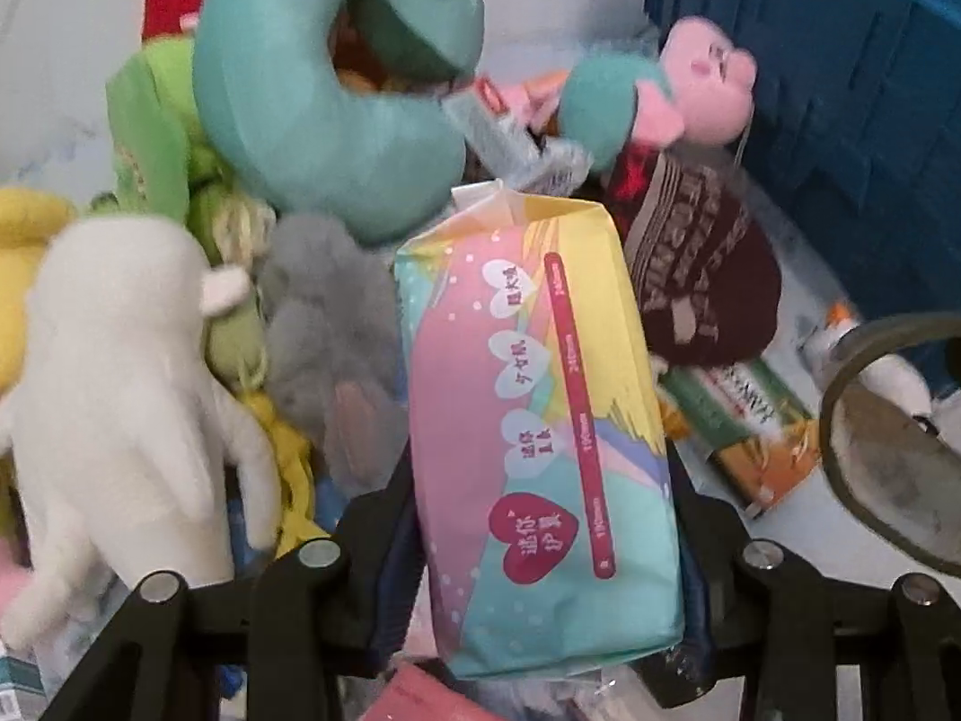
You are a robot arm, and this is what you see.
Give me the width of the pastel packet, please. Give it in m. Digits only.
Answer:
0.043
